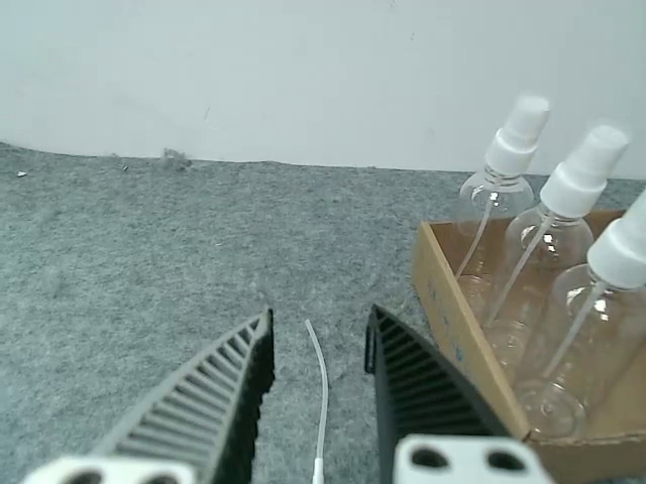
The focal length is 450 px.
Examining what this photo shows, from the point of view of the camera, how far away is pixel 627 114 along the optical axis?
425 mm

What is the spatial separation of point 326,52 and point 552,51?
7.85 inches

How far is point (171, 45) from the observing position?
442 mm

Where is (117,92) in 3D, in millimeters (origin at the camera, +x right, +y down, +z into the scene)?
(-215, -162, 482)

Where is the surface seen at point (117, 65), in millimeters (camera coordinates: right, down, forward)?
(-207, -183, 463)

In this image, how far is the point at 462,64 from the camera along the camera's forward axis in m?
0.42

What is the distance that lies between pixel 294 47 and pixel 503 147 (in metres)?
0.24

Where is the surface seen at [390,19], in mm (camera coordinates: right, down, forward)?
(60, -198, 399)

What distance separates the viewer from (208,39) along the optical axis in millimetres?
434

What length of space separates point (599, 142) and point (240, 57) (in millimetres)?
341

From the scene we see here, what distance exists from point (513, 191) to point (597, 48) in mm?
213

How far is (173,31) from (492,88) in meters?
0.30

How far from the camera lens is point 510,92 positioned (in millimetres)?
429

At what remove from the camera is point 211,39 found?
433 millimetres

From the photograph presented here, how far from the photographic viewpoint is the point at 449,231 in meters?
0.32

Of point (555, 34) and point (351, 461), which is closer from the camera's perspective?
point (351, 461)

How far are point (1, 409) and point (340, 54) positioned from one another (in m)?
0.37

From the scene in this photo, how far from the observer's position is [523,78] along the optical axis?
418mm

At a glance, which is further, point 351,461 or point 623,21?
point 623,21

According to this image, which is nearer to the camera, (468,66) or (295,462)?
(295,462)

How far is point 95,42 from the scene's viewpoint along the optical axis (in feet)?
1.47
